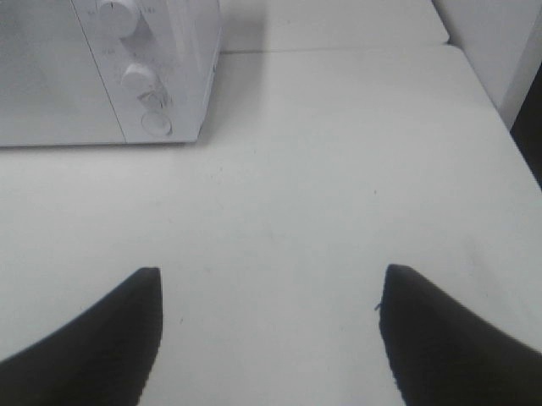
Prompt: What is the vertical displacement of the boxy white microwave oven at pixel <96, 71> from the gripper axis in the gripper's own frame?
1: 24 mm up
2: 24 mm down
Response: 1: 24 mm up

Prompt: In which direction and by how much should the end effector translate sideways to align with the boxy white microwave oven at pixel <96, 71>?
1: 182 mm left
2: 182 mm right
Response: 1: 182 mm left

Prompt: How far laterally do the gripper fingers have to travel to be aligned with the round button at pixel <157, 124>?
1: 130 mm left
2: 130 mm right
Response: 1: 130 mm left

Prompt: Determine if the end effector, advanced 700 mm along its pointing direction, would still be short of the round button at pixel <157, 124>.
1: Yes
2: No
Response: 2: No

